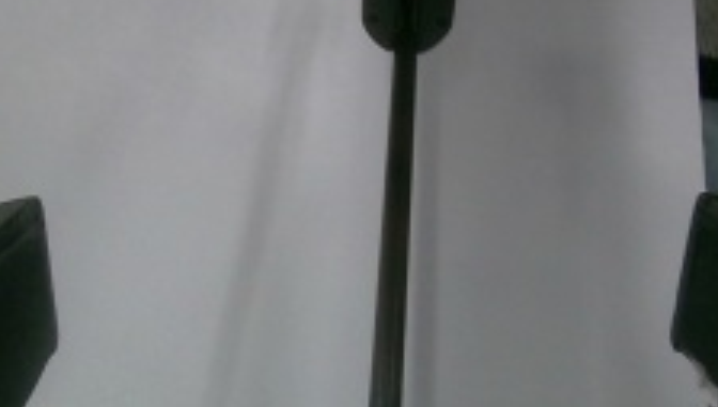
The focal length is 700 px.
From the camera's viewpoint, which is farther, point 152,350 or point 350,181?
point 350,181

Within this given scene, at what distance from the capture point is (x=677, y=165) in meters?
0.227

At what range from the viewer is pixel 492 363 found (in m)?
0.195

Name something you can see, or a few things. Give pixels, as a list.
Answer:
- thin dark rod (392,277)

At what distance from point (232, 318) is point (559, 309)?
92 millimetres

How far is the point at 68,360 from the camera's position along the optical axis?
183 millimetres

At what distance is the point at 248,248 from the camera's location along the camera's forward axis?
0.660 feet

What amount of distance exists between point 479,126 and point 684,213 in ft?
0.217

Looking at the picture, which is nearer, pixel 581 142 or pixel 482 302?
pixel 482 302

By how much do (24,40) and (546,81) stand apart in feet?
0.575

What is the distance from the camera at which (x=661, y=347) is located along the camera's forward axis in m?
0.202

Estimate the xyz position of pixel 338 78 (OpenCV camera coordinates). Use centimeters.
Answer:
(-0.7, -4.1, 22.8)

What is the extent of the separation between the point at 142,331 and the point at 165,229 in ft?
0.101

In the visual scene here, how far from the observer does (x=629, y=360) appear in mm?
199

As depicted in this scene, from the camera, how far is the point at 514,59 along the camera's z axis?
0.238 meters

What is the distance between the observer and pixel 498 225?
0.696 ft

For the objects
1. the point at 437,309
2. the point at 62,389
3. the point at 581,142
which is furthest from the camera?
the point at 581,142

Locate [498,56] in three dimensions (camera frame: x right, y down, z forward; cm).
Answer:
(4.6, -5.0, 23.8)
